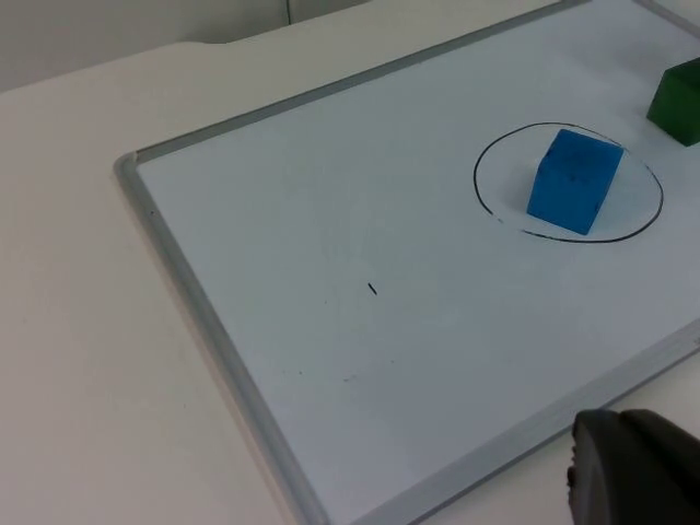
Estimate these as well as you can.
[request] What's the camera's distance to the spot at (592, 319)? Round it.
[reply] 46 cm
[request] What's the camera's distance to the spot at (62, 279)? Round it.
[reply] 50 cm
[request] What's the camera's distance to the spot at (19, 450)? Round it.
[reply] 41 cm
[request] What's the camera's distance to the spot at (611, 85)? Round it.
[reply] 63 cm
